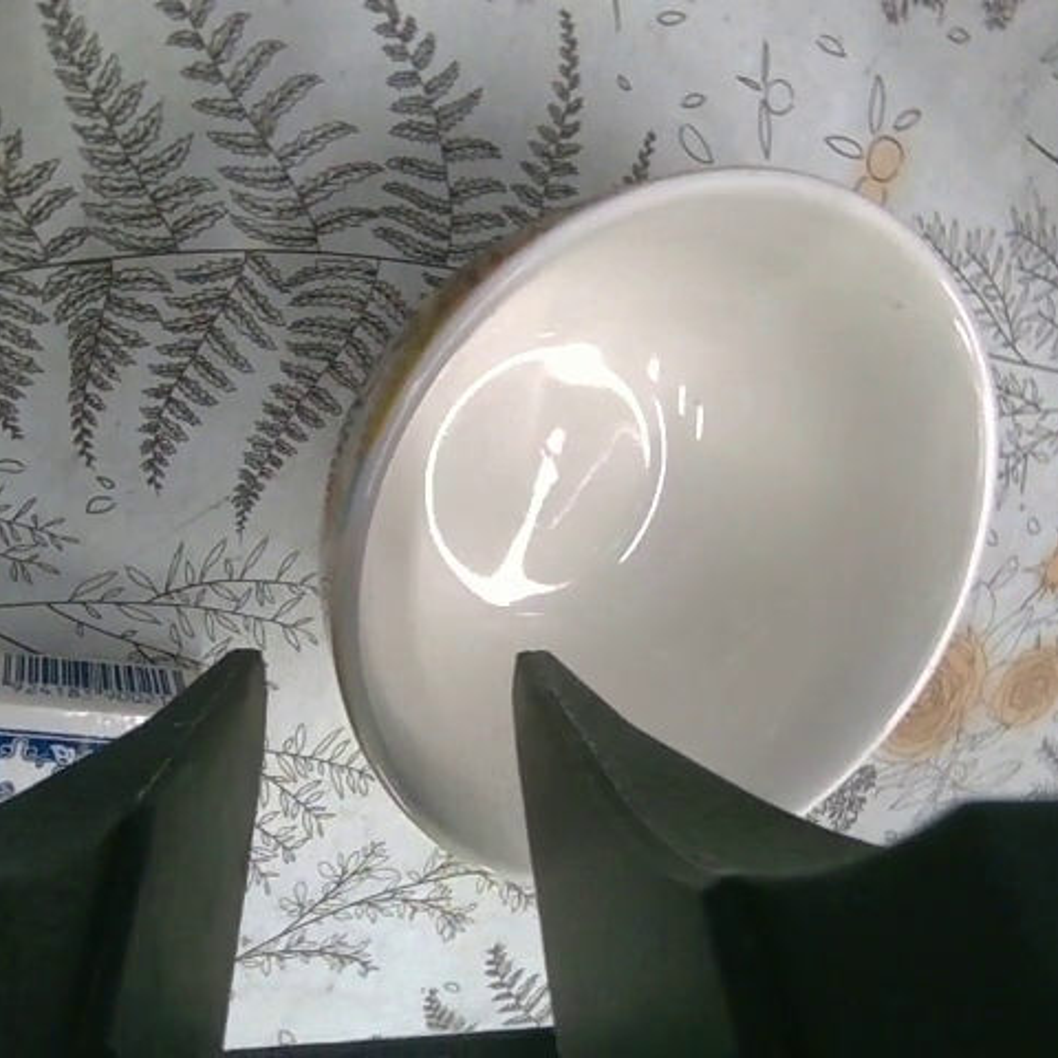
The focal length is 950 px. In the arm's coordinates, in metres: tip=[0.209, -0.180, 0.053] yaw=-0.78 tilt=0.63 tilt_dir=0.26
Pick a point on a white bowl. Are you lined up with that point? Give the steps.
White bowl: at (666, 468)
Going straight down, the gripper lands at: (319, 562)
Offset right in the picture ~ 0.070 m
Offset up in the picture ~ 0.016 m
Picture right, in the arm's axes = (cos(yaw), sin(yaw)) = (cos(-0.78), sin(-0.78)) = (0.711, -0.703)
Picture up, in the arm's axes = (-sin(yaw), cos(yaw)) = (0.703, 0.711)
Move = offset right * picture right + offset up * picture up = 0.070 * (0.711, -0.703) + 0.016 * (0.703, 0.711) = (0.061, -0.038) m
New position = tip + move = (0.209, -0.180) + (0.061, -0.038) = (0.270, -0.218) m
Length of the move = sqrt(0.061**2 + (-0.038)**2) = 0.072 m
Lined up (within 0.02 m)? 0.072 >= 0.02, so no
